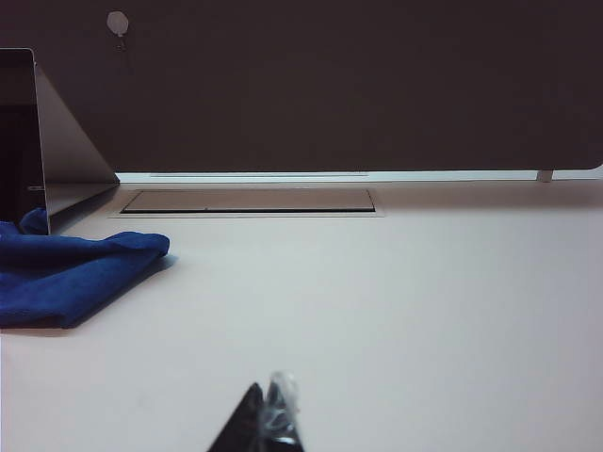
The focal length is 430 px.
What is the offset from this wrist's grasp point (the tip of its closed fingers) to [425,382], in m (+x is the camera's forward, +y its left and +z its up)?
(0.228, -0.098, -0.082)

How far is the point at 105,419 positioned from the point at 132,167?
51.9 centimetres

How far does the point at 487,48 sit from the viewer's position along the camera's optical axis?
0.654 metres

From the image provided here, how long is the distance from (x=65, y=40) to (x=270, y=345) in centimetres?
57.6

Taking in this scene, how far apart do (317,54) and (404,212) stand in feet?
0.901

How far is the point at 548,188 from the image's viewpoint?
2.341ft

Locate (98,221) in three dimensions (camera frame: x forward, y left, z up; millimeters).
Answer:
(599, 290, 4)

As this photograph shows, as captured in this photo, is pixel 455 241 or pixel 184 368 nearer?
pixel 184 368

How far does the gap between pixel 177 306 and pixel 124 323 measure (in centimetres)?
4.8

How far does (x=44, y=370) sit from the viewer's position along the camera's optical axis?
0.337 m

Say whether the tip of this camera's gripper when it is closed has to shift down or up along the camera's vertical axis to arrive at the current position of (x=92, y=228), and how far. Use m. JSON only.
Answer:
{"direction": "up", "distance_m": 0.032}

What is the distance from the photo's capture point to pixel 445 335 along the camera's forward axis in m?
0.373

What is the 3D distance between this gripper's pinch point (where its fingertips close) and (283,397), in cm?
23.3

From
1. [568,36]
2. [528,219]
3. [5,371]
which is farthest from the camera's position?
[568,36]

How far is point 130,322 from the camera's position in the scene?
0.392 meters

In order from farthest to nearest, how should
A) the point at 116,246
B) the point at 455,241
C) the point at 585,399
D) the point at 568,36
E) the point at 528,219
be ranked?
the point at 568,36, the point at 528,219, the point at 455,241, the point at 116,246, the point at 585,399

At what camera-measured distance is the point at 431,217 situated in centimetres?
60.8

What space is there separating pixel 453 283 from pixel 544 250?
15.1 cm

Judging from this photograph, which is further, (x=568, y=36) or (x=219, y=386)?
(x=568, y=36)

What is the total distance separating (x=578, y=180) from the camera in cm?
75.4

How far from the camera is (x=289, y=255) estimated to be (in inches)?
19.96

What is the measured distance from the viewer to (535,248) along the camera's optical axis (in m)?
0.522

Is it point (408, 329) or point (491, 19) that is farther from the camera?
point (491, 19)

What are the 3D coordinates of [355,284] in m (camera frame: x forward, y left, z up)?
(0.448, -0.051, -0.063)

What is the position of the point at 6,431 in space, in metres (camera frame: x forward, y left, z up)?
(0.284, 0.201, -0.139)

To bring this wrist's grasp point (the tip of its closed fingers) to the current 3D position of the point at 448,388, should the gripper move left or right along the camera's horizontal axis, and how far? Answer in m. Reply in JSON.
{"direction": "right", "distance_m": 0.113}

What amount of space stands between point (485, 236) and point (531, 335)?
0.648ft
